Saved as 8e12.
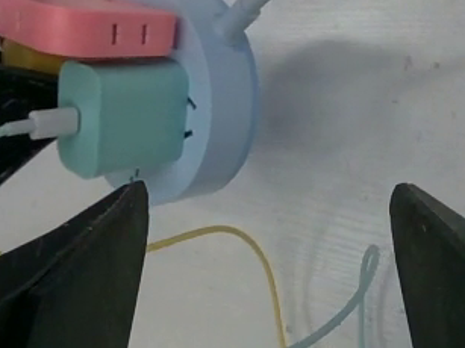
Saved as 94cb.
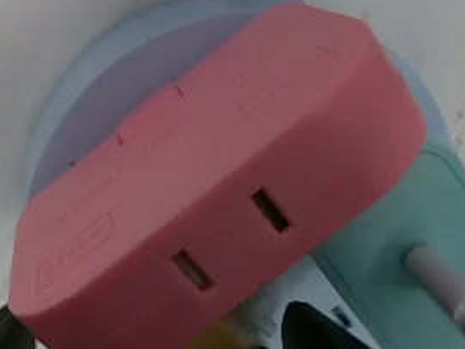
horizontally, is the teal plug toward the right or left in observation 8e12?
Left
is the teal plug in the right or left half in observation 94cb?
Right
